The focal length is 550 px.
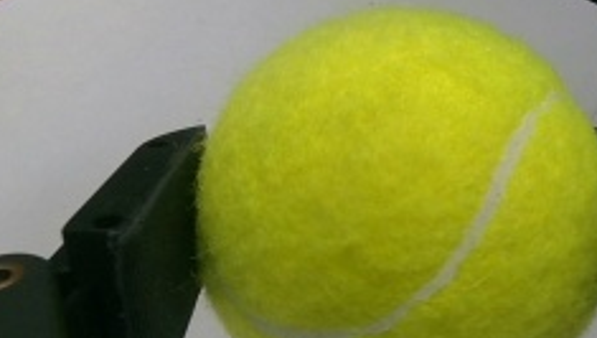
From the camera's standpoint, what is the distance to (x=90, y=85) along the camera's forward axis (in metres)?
0.286

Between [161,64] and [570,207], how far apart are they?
0.255 metres

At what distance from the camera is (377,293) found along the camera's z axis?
0.076 meters

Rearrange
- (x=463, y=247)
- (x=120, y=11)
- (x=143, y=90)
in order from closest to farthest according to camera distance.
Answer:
(x=463, y=247) → (x=143, y=90) → (x=120, y=11)

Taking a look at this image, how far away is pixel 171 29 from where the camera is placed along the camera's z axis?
1.043 ft

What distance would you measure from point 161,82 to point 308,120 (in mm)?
224

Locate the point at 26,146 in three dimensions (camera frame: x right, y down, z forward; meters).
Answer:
(-0.120, -0.009, 0.260)

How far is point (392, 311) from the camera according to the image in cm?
7.6

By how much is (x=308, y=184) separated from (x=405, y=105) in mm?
18

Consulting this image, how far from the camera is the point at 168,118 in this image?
0.907 feet

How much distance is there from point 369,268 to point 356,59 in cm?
3.1

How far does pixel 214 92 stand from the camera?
0.290m

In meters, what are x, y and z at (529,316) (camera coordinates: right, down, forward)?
(0.034, 0.021, 0.076)

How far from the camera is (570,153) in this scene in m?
0.080

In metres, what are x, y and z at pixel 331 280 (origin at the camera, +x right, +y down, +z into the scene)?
(0.005, 0.016, 0.078)

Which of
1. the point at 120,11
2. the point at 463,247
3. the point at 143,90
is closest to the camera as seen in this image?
the point at 463,247

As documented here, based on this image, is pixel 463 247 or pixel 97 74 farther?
pixel 97 74

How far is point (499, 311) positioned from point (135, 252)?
5.2 cm

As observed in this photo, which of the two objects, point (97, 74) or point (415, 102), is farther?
point (97, 74)

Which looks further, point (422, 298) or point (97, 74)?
point (97, 74)

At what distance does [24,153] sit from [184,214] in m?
0.190

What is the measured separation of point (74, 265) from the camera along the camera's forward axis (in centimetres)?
7.9

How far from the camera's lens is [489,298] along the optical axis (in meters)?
0.074
